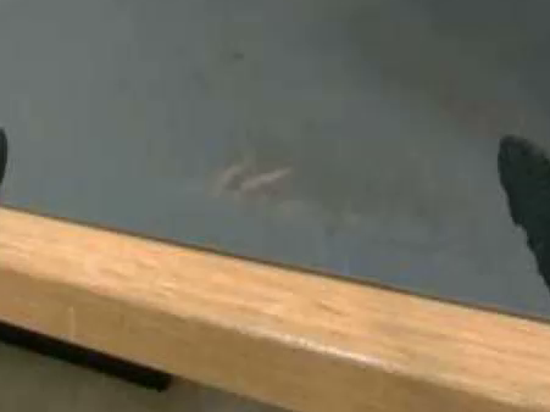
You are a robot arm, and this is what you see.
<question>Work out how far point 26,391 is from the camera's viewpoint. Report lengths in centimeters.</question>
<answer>about 122.1 cm</answer>
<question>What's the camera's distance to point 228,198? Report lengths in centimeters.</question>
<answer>about 25.6 cm</answer>
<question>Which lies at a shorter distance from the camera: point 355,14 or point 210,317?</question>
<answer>point 210,317</answer>
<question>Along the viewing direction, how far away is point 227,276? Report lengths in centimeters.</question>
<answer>about 22.7 cm</answer>
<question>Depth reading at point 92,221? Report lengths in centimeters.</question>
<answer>about 24.3 cm</answer>
